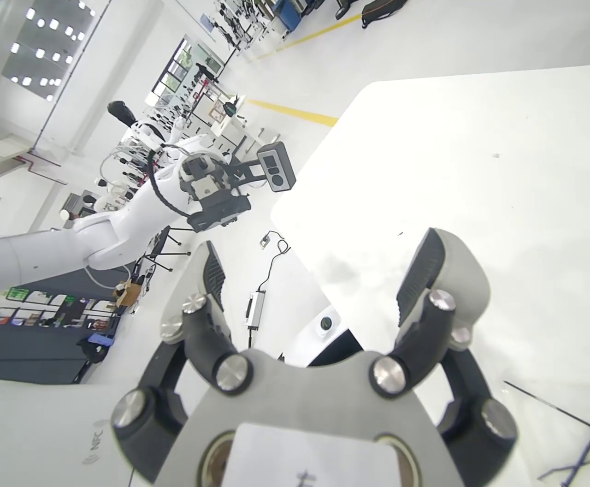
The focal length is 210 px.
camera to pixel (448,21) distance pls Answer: 156cm or so.
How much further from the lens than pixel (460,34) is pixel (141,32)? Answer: Estimated 356cm.
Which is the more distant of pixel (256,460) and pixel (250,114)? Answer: That would be pixel (250,114).
